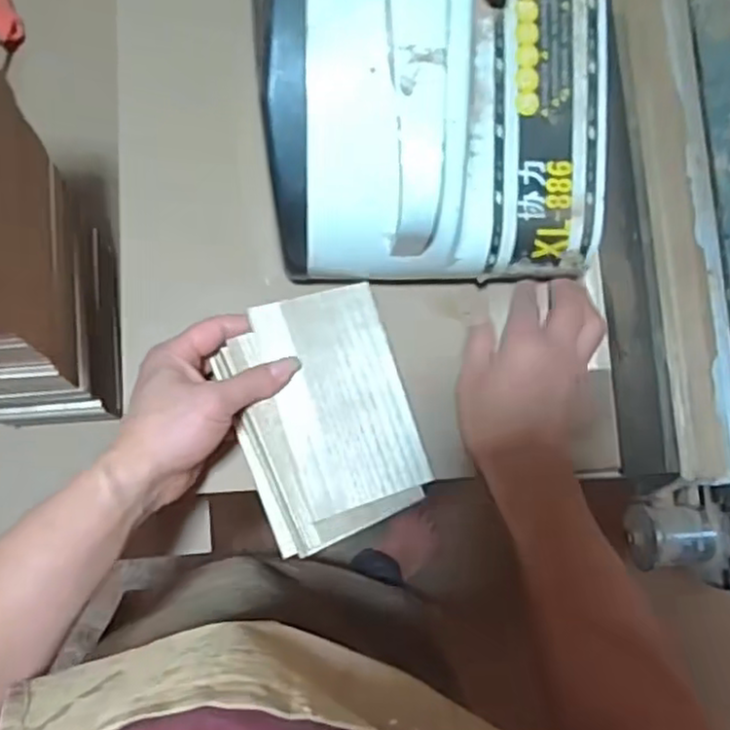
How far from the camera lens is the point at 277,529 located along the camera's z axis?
20.06 inches

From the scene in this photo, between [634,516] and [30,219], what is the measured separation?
0.542 m

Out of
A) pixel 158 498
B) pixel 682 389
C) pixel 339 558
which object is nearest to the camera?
pixel 158 498

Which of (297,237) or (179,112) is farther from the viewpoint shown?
(179,112)

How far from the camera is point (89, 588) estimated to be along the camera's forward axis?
1.340 ft

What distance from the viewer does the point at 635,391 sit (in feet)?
1.783

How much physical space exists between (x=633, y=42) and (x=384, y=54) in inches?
9.07

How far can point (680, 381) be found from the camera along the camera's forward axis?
512 millimetres

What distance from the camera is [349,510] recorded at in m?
0.495

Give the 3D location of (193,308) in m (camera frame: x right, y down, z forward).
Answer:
(-0.139, -0.046, 0.565)

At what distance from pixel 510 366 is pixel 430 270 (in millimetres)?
94

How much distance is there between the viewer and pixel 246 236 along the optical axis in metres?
0.586

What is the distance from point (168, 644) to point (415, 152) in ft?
1.048

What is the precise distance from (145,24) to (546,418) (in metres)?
0.465

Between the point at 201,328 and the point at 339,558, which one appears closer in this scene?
the point at 201,328

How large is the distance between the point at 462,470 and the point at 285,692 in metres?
0.311

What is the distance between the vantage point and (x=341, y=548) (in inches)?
51.77

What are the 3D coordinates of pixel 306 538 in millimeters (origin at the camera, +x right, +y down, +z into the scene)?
(-41, 122, 487)

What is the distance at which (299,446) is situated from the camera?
496 mm

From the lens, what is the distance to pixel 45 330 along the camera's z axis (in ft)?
1.503

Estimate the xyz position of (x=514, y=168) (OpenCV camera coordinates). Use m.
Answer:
(0.105, -0.138, 0.508)

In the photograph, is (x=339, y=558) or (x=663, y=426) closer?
(x=663, y=426)

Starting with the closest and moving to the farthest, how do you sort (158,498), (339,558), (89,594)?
(89,594) < (158,498) < (339,558)
